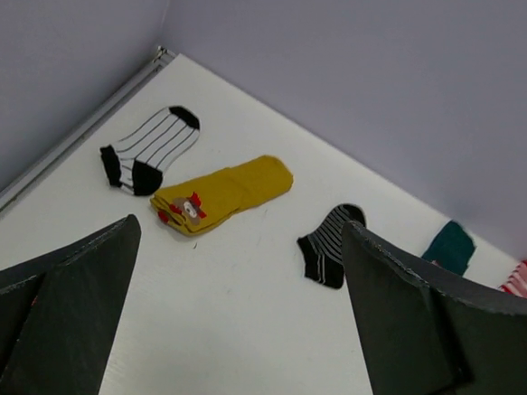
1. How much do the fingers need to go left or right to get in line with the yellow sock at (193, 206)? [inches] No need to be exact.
left 3
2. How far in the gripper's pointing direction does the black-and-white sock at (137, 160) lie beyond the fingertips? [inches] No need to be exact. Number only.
11
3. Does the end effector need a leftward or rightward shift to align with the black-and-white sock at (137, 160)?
left
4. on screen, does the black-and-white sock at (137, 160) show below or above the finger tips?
above
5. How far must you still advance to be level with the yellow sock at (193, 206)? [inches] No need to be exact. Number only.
9
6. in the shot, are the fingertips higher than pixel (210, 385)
yes
